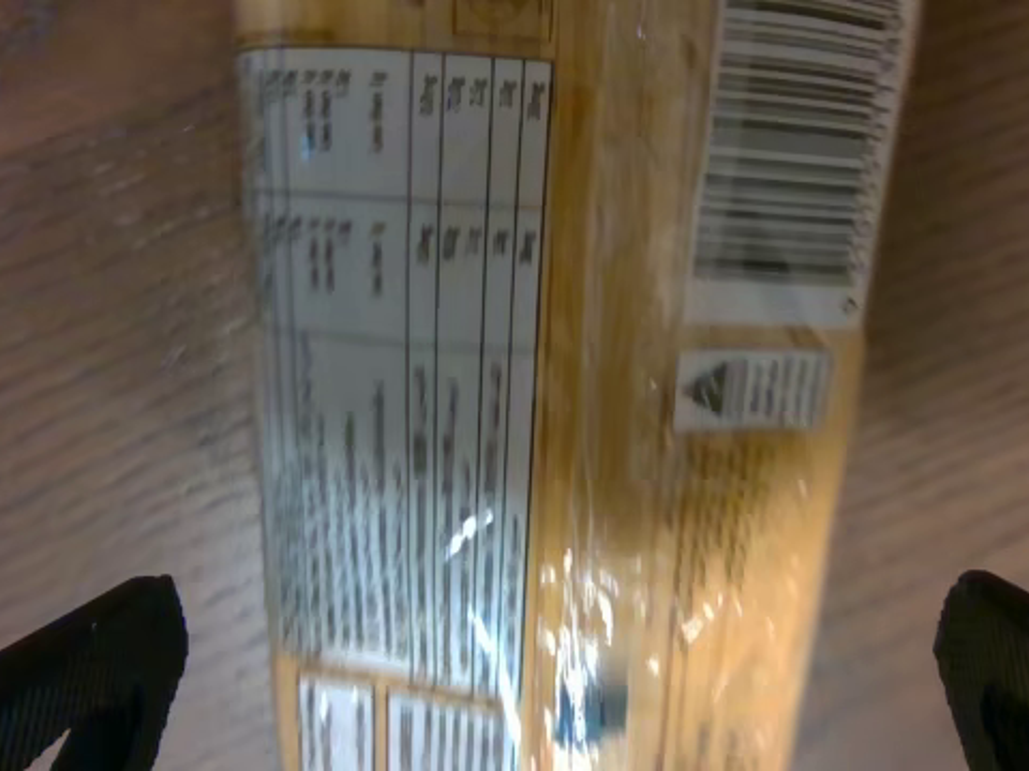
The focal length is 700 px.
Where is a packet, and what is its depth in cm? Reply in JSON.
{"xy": [552, 386], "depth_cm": 8.4}
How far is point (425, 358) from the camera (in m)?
0.083
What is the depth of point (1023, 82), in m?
0.106
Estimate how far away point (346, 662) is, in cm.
9.7
